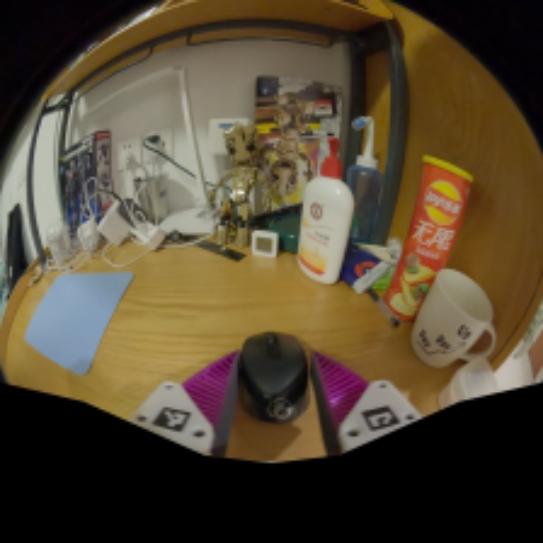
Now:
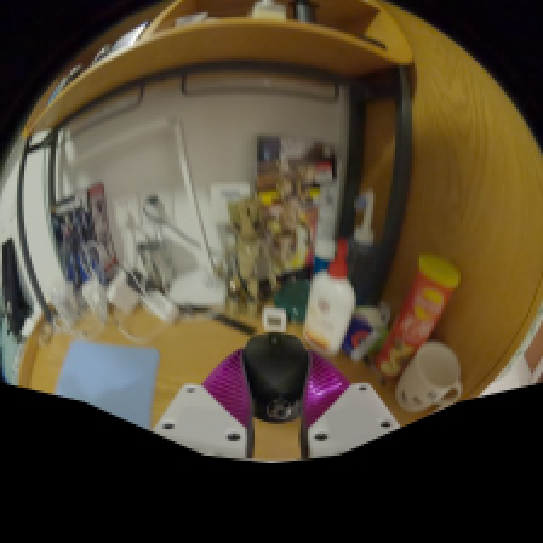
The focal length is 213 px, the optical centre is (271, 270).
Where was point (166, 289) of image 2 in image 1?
[157, 222]
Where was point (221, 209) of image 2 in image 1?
[218, 140]
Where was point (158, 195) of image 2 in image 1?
[160, 134]
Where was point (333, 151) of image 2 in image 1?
[333, 90]
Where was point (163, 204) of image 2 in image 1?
[164, 142]
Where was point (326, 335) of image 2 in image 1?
[320, 253]
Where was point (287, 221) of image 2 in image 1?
[285, 152]
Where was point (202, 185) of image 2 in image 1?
[202, 122]
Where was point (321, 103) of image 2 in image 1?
[321, 55]
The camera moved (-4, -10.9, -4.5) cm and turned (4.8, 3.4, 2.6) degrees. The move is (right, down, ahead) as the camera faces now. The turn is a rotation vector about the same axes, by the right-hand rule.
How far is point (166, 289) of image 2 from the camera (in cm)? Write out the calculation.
In image 1: (157, 222)
Lens distortion: too large to triangulate
Depth by eye ≈ 47.3 cm
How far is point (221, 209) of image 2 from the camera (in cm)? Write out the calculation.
In image 1: (218, 140)
Lens distortion: too large to triangulate
Depth by eye ≈ 44.9 cm
